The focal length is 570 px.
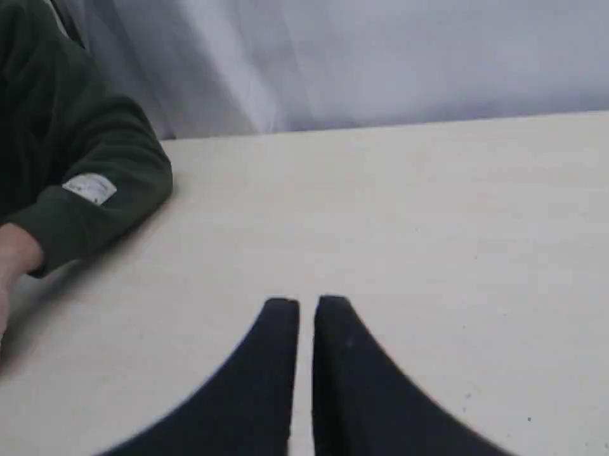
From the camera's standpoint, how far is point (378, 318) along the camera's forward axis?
45.2 cm

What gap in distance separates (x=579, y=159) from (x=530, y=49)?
0.16 m

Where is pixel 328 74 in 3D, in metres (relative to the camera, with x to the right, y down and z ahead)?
(0.034, -0.213, 0.782)

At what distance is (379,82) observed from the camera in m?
0.76

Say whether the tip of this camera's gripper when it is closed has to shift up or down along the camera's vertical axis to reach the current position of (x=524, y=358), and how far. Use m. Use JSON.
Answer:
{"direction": "down", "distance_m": 0.063}

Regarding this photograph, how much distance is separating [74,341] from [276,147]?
1.262ft

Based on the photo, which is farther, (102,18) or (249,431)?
(102,18)

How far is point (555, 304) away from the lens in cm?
41.2

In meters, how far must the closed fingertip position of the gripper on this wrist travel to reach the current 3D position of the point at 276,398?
0.04

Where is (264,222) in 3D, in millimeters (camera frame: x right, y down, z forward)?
(-45, -6, 631)

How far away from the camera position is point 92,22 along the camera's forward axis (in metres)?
0.89

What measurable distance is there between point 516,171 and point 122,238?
0.46m

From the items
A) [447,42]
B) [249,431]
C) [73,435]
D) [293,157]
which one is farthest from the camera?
[293,157]

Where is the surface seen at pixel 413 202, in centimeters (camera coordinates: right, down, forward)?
(11.1, -2.5, 57.6)

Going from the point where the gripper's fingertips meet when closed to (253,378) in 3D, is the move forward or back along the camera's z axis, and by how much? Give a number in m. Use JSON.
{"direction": "back", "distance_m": 0.039}

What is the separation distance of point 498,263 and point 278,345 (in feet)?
1.33

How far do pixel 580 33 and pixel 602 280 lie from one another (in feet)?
1.07

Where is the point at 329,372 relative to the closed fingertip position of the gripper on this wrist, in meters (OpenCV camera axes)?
(0.004, -0.001, -0.034)

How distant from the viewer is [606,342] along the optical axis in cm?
37.4

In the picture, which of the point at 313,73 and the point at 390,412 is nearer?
the point at 390,412

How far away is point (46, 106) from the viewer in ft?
2.14

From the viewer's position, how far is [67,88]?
0.65 meters

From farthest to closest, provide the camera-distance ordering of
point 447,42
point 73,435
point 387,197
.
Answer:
point 447,42 → point 387,197 → point 73,435

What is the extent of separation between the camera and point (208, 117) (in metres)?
0.92

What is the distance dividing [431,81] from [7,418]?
59.1 centimetres

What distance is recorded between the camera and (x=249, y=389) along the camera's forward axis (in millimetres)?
80

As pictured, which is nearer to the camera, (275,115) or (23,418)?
(23,418)
